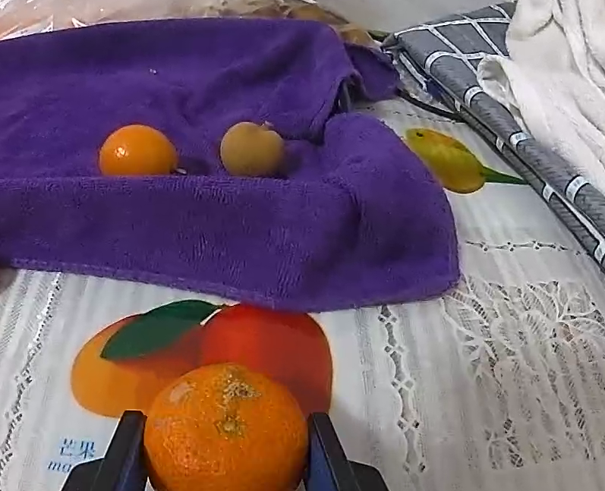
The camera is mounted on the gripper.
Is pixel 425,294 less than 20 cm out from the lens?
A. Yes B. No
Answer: A
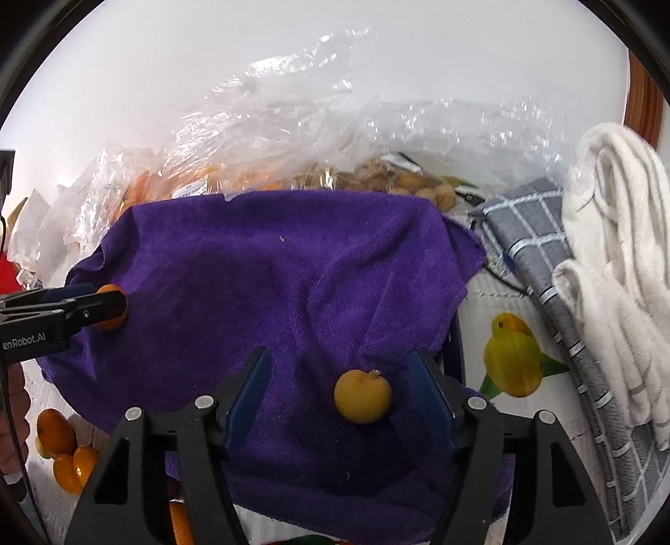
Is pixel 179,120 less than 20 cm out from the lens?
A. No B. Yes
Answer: A
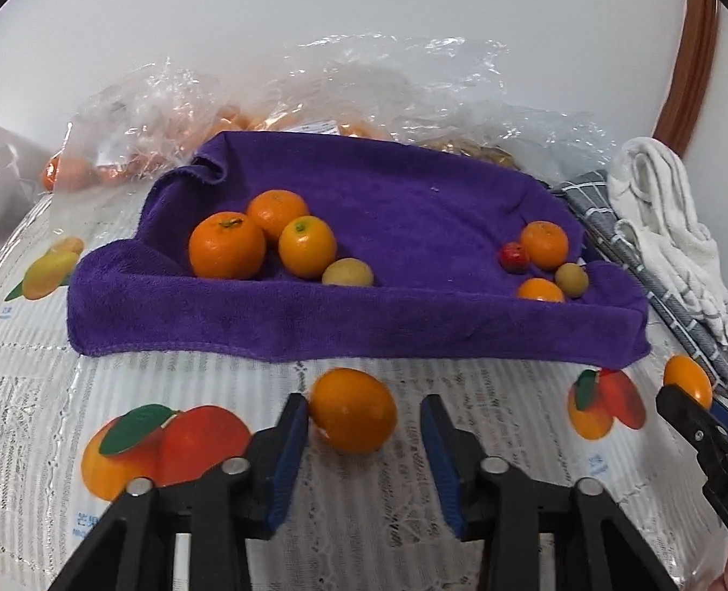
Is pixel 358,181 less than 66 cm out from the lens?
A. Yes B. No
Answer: A
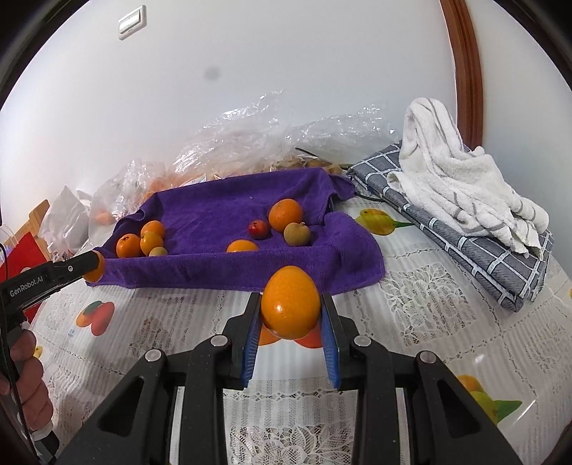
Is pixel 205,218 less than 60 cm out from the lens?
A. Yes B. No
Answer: A
